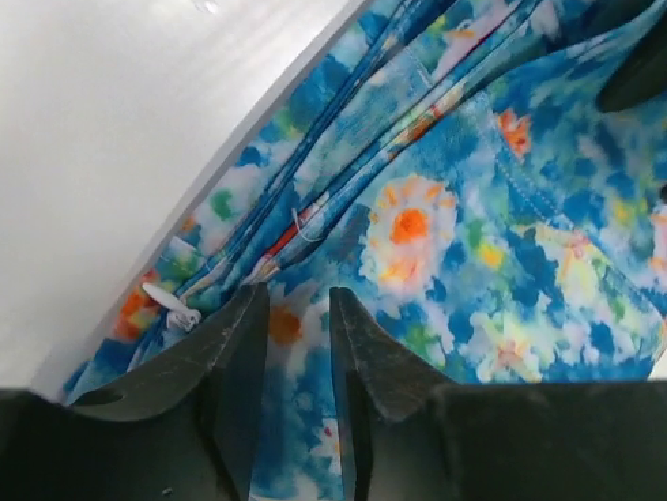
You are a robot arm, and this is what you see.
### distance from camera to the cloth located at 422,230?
16.5 centimetres

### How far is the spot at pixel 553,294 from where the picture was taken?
18.7 centimetres

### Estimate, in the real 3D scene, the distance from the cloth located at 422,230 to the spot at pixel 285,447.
7.5 centimetres

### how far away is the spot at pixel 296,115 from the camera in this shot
14.4 centimetres

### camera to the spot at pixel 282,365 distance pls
15.2 centimetres

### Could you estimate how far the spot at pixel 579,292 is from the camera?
19.1 centimetres

